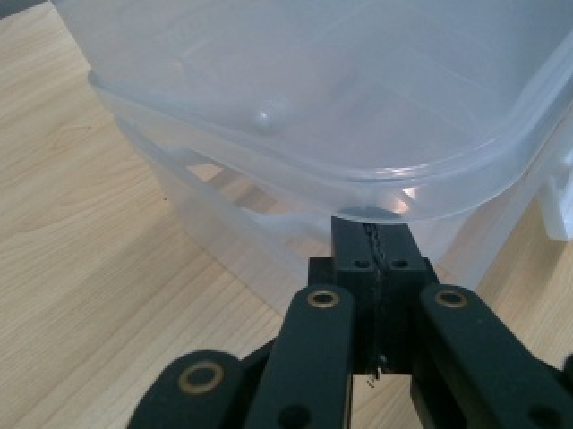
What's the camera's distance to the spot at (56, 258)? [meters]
Approximately 0.263 m
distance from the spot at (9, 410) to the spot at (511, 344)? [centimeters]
Approximately 25.1 cm
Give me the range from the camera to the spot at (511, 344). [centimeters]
Approximately 5.7 cm
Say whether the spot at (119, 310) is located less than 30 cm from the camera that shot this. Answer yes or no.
Yes
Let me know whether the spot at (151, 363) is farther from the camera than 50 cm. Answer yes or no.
No
